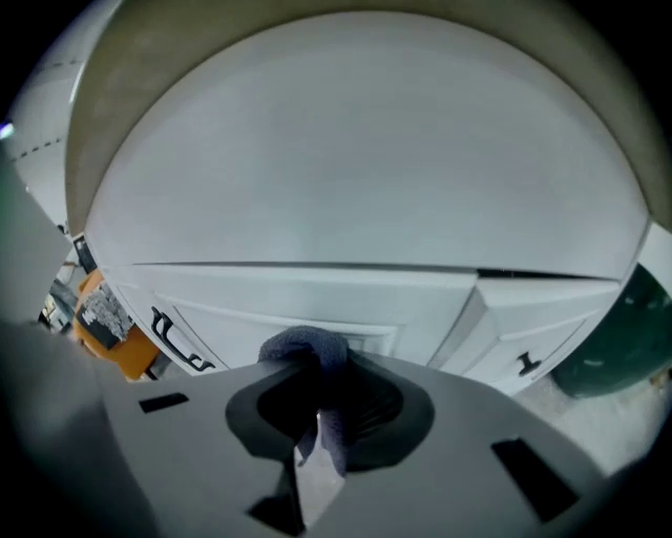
Find the depth of the door panel at <345, 298>. (in cm) Just the number.
7.3
Find the depth of the cloth at <327, 351>. (in cm) Just the number.
9.3
Find the depth of the surface at <479, 299>. (in cm) Just the number.
6.0
Find the depth of the surface at <309, 344>. (in cm) Just the number.
9.6
